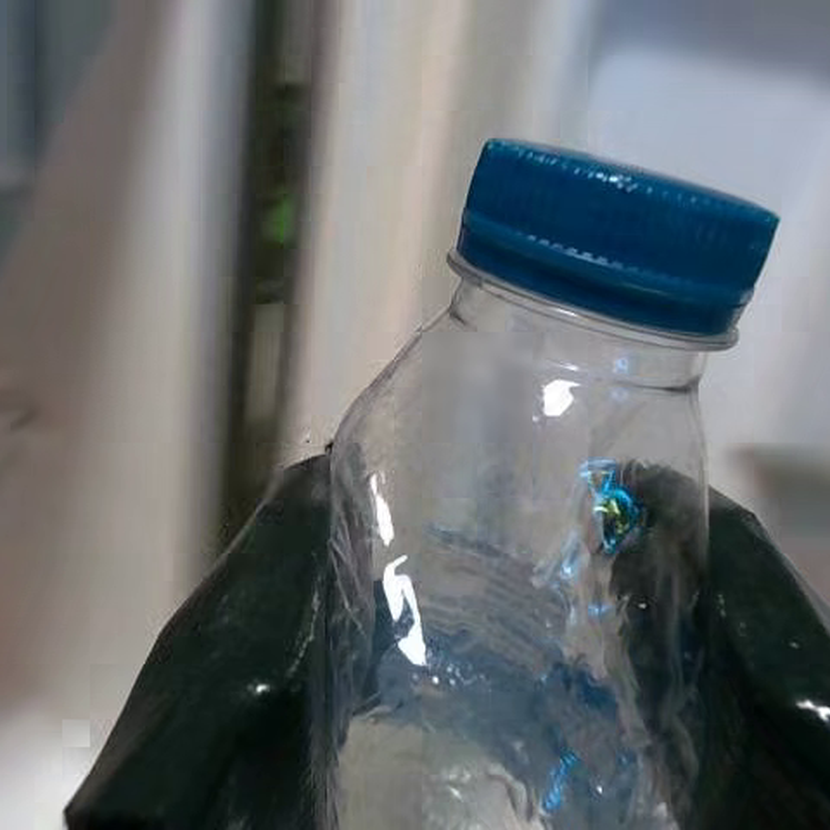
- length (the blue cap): 2.9 cm
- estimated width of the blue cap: 1.3 cm
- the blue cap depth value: 6.4 cm
